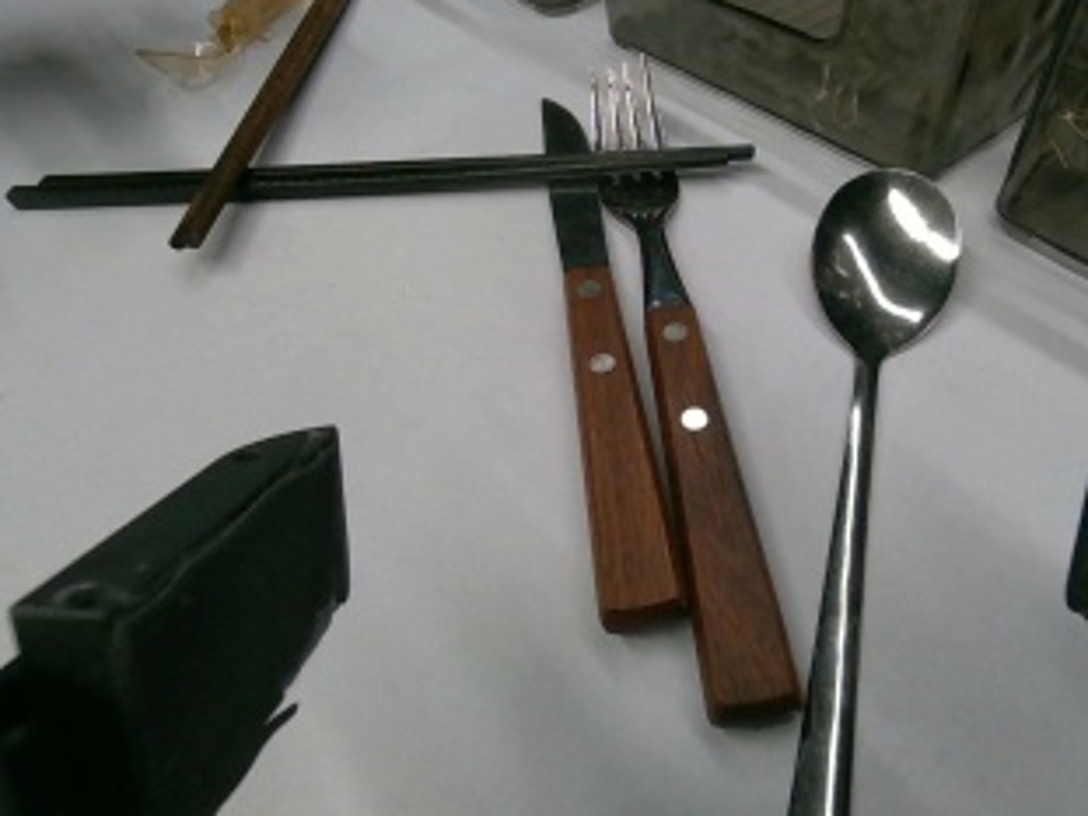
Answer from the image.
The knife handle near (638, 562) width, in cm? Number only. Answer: 1.4
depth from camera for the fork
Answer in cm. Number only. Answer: 12.6
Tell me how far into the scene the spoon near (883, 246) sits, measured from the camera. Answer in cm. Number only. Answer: 18.5
